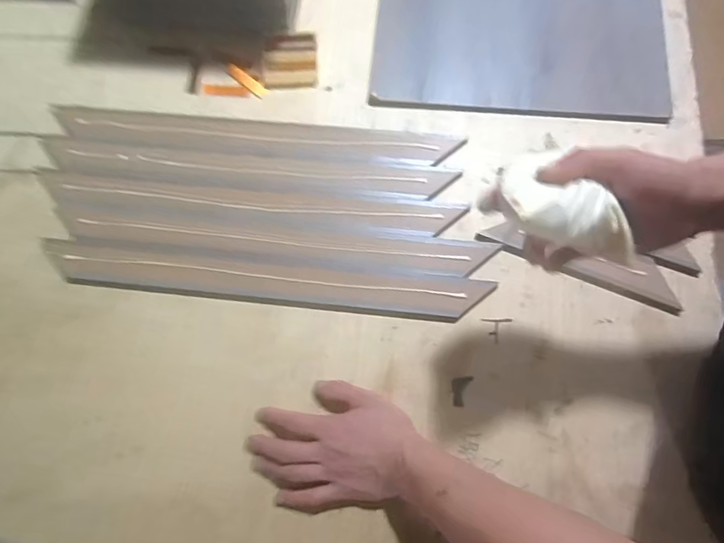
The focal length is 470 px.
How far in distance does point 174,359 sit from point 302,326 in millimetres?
142

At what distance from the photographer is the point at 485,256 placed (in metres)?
0.524

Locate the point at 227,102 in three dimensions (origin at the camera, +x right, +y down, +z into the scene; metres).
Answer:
(-0.174, -0.218, 0.604)

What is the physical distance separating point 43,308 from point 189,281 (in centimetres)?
16.4

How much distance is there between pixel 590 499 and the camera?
0.450m

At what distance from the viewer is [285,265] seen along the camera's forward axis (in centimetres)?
52.8

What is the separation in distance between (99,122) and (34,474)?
0.417m

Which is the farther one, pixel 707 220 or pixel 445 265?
pixel 445 265

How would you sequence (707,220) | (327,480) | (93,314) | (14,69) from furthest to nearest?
(14,69) > (93,314) > (327,480) > (707,220)

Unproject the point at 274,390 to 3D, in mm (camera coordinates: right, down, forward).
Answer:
(-93, 127, 492)

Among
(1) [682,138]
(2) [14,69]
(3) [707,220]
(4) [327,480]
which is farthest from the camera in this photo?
(2) [14,69]

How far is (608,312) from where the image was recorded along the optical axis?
0.515 meters

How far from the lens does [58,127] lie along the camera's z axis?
1.940 feet

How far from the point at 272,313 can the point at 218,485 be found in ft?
0.598

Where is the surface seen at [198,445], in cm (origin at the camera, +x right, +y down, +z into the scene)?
(-16.9, 18.0, 47.6)

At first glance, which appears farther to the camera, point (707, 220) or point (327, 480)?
point (327, 480)

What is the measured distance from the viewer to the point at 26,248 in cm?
54.7

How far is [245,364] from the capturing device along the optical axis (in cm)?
50.1

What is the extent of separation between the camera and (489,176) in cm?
56.4

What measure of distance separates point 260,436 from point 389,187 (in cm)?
31.1

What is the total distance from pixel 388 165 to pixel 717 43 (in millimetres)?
1784

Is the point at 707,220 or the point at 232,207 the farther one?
the point at 232,207

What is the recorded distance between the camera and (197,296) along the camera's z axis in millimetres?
527
